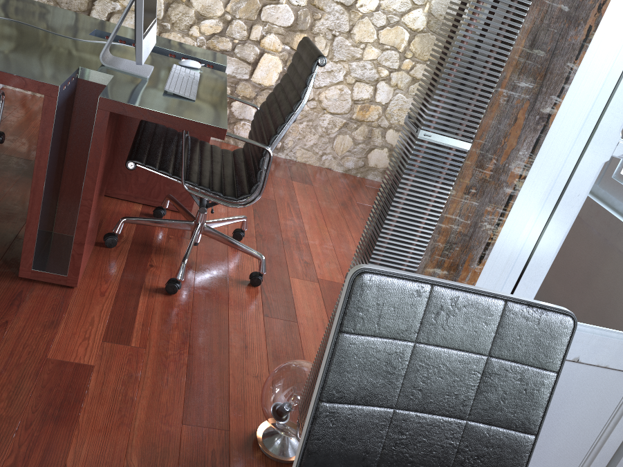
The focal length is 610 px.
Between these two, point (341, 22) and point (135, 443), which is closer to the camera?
point (135, 443)

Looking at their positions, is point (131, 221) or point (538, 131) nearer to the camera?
point (538, 131)

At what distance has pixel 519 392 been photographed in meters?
1.09

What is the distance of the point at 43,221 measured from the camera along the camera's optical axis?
220 centimetres

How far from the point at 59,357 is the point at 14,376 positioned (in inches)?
6.0

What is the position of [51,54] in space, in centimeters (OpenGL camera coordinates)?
(-94, 65, -220)

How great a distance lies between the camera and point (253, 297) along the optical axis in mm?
2569

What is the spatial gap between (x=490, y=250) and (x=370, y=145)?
3094 mm

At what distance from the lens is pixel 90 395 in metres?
1.82

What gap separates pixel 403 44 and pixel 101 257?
2569mm

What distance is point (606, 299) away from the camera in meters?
1.49

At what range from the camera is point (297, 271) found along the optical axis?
289cm

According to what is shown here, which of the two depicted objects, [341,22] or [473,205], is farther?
[341,22]

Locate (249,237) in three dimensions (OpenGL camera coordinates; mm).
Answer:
(-306, -22, -3049)

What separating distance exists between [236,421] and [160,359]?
346 mm

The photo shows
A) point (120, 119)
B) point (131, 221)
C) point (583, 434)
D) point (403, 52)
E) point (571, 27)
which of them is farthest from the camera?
point (403, 52)

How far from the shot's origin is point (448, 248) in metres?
1.34

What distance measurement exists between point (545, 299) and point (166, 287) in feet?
4.77

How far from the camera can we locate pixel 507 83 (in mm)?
1188

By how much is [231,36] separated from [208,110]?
194 cm

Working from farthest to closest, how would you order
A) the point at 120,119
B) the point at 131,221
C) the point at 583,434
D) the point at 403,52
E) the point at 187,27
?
the point at 403,52 > the point at 187,27 > the point at 120,119 > the point at 131,221 > the point at 583,434

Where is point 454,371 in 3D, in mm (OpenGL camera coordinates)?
(246, -237, -1064)

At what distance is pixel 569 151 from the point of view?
1.28 m
